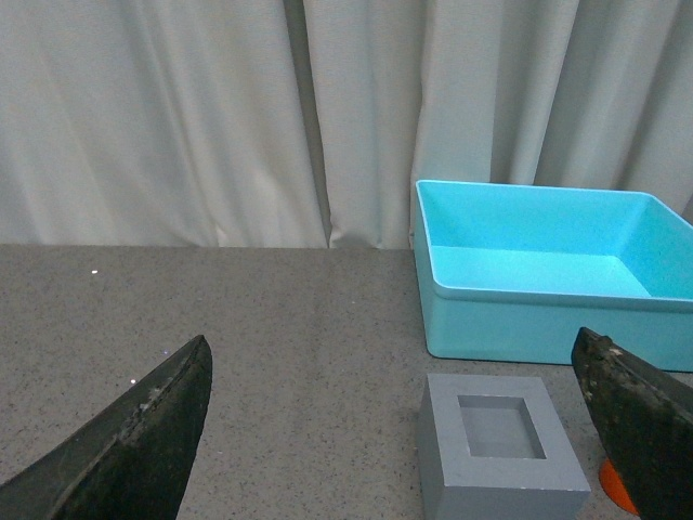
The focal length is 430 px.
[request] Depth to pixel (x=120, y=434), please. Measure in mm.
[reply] I'd say 68 mm.
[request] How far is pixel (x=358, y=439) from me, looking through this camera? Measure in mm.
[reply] About 375 mm.
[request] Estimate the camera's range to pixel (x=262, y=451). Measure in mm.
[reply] That's 364 mm.
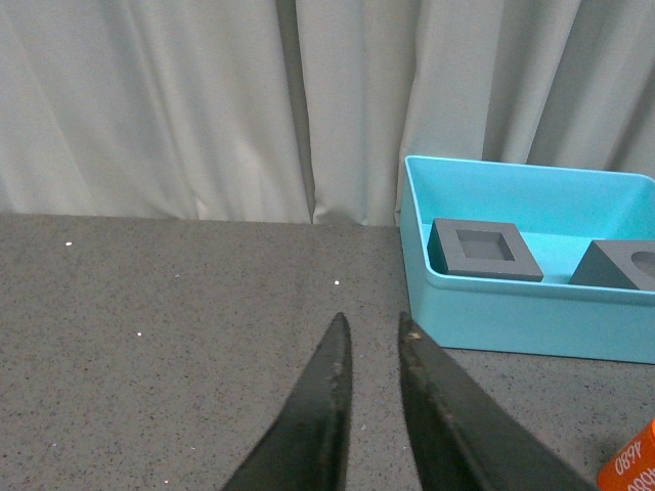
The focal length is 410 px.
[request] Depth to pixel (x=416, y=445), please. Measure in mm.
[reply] I'd say 84 mm.
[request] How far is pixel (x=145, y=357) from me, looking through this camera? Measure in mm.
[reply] About 387 mm.
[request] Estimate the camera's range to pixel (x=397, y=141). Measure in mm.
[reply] That's 528 mm.
